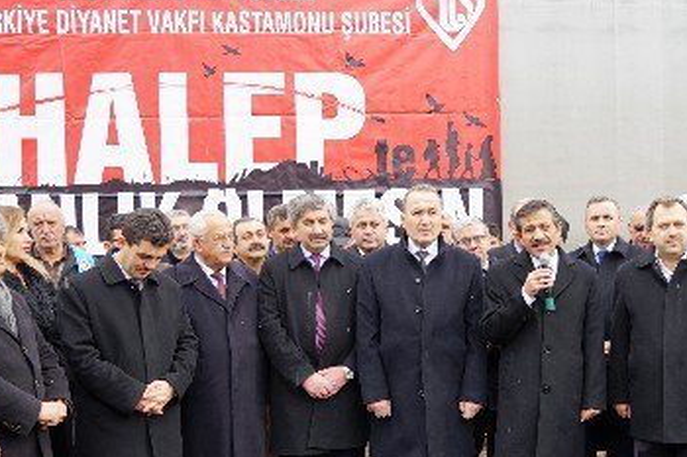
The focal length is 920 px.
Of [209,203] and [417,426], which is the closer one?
[417,426]

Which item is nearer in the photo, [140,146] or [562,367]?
[562,367]

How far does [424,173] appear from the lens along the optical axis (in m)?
7.68

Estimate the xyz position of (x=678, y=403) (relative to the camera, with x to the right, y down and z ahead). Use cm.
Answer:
(164, 85, 434)

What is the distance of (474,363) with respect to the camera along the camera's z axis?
188 inches

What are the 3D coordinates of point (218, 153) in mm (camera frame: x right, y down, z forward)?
(-1004, -600, 7765)

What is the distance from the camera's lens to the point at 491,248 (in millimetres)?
6700

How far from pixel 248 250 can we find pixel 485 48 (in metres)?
3.30

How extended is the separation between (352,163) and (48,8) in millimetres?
2703

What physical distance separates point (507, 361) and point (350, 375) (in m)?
0.84

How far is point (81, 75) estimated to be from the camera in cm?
782

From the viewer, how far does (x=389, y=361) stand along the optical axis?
483cm

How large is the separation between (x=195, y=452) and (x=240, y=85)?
3.78m

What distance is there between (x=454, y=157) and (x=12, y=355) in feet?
14.7

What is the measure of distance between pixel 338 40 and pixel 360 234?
2.80 meters

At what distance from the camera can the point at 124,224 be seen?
14.5ft

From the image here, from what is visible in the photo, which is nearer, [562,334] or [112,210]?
[562,334]

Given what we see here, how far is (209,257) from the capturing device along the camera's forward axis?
491cm

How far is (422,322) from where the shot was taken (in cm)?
477

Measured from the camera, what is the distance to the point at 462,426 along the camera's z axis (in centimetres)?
473

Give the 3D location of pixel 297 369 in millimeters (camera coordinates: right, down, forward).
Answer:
(-237, 734, 4801)
